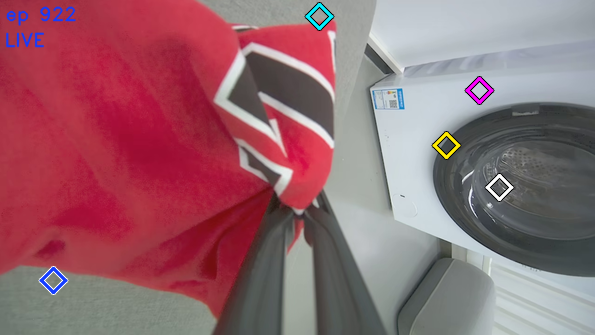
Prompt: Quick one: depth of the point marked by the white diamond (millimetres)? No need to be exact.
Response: 651 mm.

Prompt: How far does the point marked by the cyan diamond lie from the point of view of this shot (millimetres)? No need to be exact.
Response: 216 mm.

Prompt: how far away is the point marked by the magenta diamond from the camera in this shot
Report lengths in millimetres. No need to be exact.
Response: 567 mm.

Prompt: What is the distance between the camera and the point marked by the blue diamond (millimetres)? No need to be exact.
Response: 128 mm.

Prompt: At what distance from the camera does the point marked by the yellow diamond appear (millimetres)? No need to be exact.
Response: 732 mm.

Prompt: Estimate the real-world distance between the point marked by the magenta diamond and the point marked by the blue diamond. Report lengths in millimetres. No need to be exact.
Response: 797 mm.

